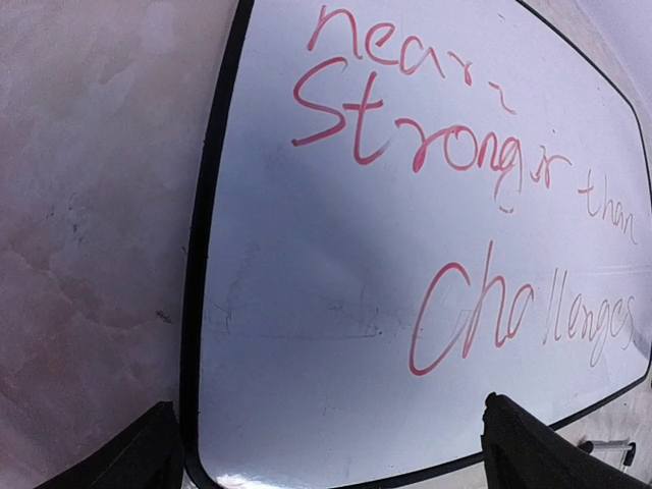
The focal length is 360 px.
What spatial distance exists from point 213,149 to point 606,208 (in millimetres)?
265

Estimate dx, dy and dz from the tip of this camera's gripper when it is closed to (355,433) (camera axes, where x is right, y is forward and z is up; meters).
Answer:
(0.009, 0.023, -0.017)

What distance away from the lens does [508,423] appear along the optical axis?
79 millimetres

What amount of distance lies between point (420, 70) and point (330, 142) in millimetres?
62

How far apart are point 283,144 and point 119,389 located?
96 mm

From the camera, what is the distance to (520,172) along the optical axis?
0.544ft

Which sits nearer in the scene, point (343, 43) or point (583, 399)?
point (343, 43)

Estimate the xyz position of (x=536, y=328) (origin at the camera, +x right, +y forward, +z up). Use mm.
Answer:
(108, 162, -43)

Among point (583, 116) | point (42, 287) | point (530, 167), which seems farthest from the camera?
point (583, 116)

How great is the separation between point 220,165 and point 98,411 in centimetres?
8.8

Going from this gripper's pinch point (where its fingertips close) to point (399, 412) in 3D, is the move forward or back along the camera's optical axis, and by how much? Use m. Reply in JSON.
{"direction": "forward", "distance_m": 0.031}

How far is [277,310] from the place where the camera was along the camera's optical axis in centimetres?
11.1

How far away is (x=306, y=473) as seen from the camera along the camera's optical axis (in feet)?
0.36

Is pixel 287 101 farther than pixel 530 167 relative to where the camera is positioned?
No

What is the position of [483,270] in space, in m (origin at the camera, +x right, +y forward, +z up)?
(0.069, 0.148, -0.011)

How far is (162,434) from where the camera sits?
84 millimetres

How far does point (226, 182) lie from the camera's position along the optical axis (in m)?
0.11

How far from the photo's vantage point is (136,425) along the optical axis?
0.248 feet

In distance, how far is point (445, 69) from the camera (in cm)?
15.3

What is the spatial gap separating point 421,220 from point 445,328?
4.4 cm

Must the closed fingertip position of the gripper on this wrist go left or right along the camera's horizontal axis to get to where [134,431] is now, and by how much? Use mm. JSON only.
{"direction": "left", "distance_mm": 49}

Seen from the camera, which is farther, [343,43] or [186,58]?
[343,43]

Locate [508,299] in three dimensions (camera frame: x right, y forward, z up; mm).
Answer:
(86, 154, -25)

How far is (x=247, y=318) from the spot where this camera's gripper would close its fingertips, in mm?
40

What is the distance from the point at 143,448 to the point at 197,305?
0.05m

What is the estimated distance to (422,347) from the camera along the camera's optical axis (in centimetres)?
13.1

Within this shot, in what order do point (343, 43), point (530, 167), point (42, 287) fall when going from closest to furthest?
point (42, 287)
point (343, 43)
point (530, 167)
